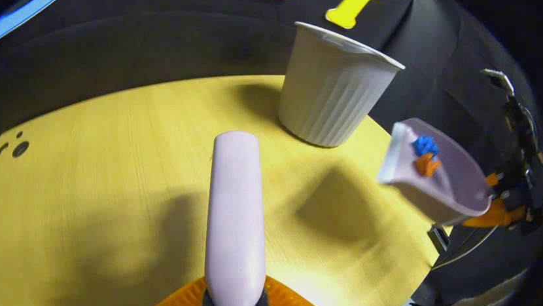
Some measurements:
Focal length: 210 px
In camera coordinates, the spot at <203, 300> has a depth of 85 millimetres.
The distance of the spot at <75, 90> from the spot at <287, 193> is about 539 millimetres.
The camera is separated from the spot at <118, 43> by 292 millimetres.
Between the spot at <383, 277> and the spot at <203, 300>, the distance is 346 millimetres.
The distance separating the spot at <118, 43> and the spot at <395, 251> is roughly 734 millimetres.
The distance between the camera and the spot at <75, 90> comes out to 308 millimetres.
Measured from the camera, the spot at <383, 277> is 275 millimetres away.
